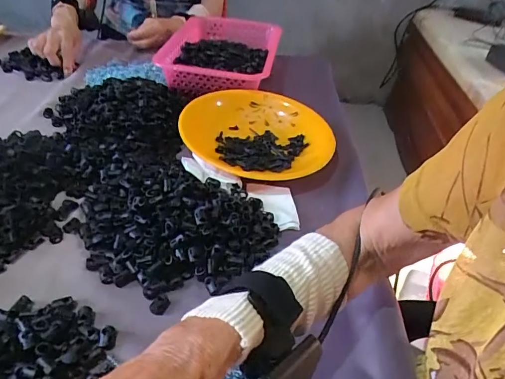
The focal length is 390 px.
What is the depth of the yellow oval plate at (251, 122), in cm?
63.9
